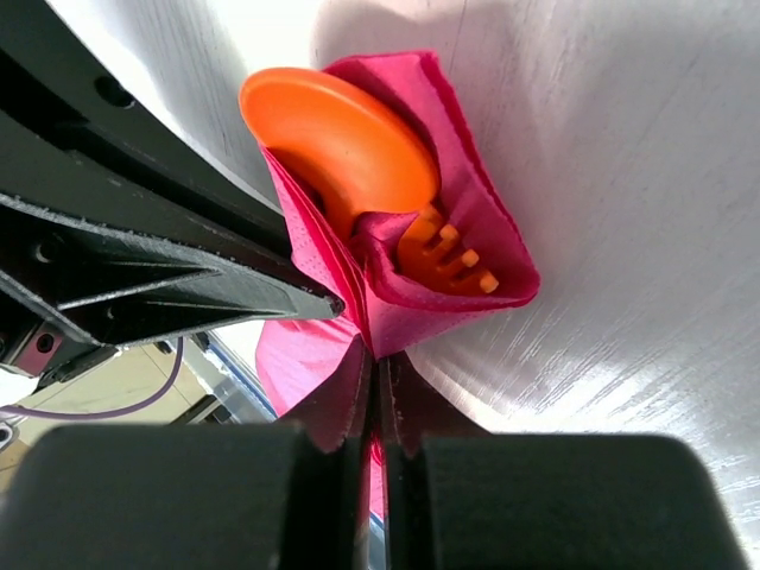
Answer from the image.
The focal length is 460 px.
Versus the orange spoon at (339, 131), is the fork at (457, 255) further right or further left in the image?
Right.
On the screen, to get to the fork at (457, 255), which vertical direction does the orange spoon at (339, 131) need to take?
Down.
